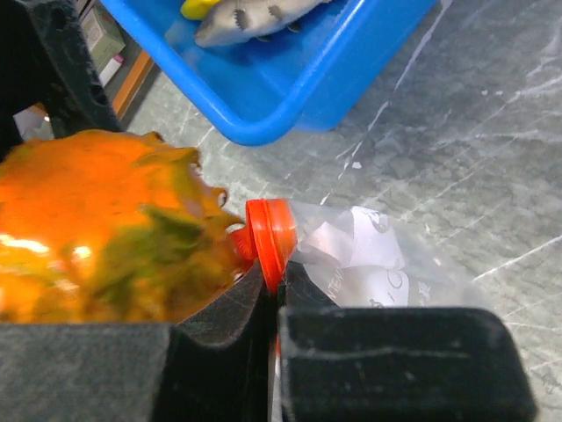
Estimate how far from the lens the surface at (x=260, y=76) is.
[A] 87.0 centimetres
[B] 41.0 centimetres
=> B
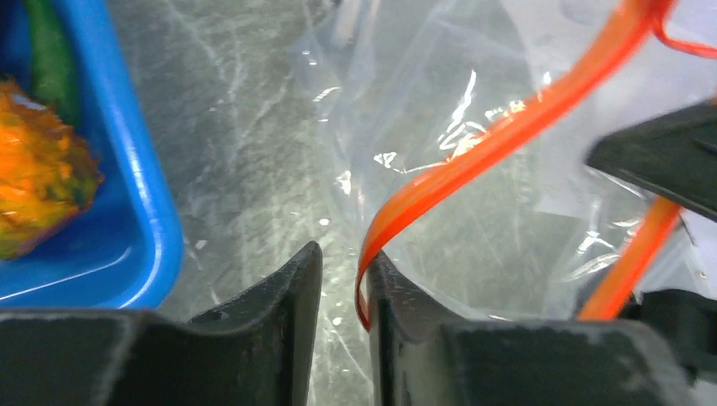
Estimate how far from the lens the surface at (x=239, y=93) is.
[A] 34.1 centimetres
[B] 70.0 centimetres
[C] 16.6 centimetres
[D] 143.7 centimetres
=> A
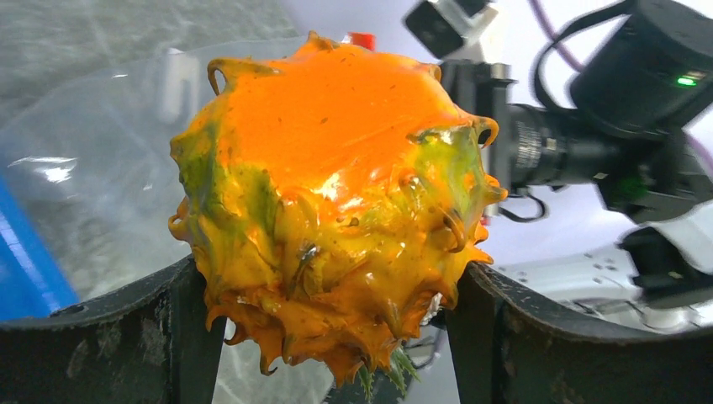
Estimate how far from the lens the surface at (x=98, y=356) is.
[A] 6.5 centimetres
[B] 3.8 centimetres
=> A
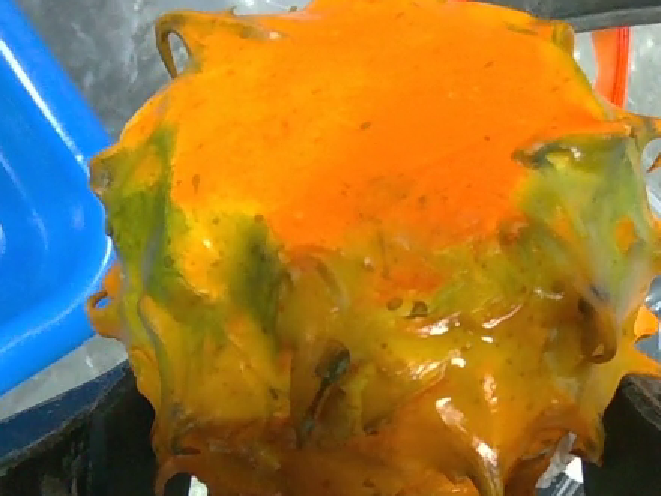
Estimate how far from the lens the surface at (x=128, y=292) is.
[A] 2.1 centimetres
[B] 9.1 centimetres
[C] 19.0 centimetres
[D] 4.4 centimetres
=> B
